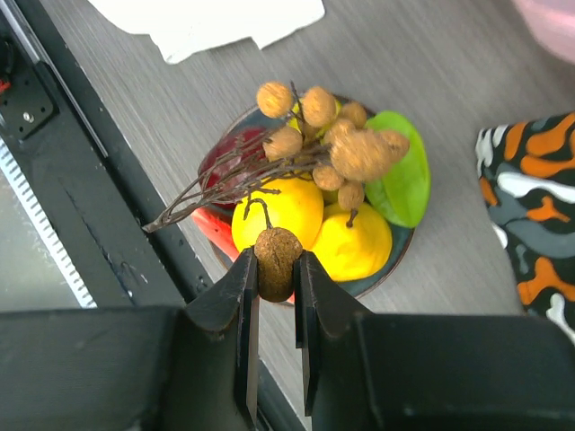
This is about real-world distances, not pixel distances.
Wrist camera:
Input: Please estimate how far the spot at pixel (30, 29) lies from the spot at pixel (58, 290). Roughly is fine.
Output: ~330 mm
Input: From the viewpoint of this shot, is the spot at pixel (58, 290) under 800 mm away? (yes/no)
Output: Yes
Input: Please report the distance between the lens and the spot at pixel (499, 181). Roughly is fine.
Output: Estimated at 286 mm.
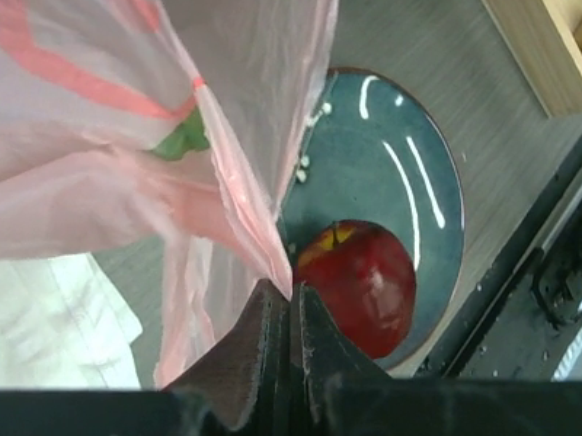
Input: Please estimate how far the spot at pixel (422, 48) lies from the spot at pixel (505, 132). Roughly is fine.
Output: ~129 mm
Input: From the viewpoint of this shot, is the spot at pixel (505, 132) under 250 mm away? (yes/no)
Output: No
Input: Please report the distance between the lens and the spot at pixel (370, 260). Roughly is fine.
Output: Estimated at 335 mm.
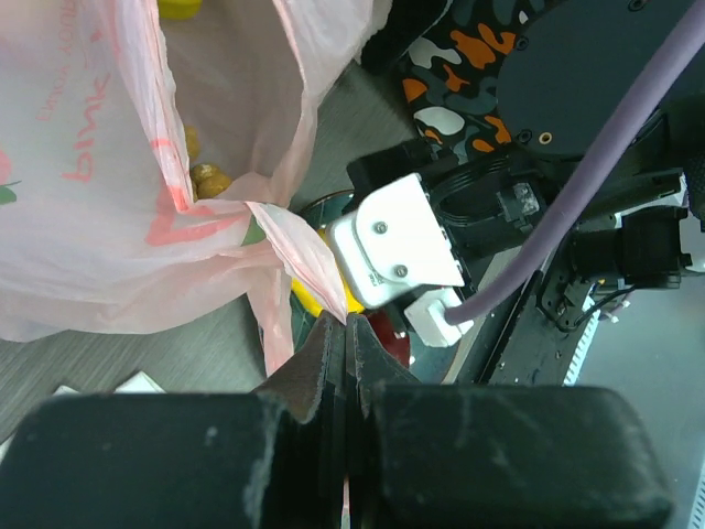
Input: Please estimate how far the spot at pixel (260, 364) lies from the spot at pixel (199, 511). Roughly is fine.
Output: ~340 mm
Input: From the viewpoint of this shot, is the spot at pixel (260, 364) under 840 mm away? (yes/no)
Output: Yes
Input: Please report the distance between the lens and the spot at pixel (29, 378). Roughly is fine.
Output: Estimated at 281 mm.
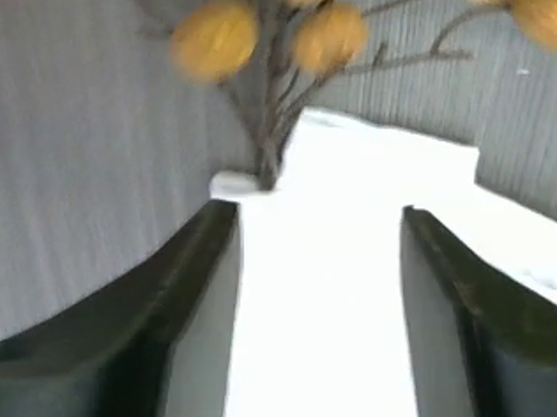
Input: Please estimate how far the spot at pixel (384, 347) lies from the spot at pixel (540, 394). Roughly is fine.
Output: ~277 mm
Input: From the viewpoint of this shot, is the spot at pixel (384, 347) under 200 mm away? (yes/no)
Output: No
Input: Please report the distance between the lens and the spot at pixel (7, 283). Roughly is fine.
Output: Estimated at 349 mm.
